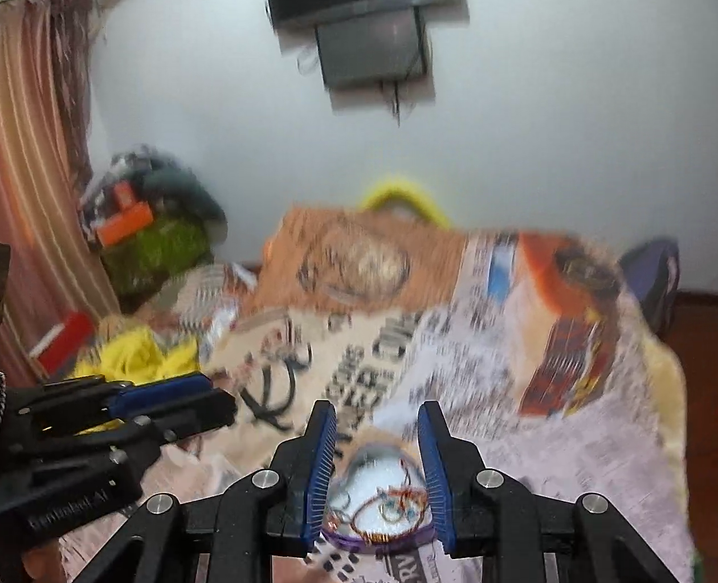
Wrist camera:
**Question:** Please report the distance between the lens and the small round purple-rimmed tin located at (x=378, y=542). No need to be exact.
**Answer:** The small round purple-rimmed tin located at (x=378, y=542) sits about 20 cm away.

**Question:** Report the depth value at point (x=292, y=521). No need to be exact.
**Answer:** Roughly 6 cm.

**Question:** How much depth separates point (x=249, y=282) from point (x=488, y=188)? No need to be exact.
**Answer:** 29 cm farther.

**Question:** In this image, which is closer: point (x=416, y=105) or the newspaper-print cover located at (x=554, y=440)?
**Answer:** The nearer one is the newspaper-print cover located at (x=554, y=440).

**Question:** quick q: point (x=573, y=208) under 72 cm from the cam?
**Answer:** Nope.

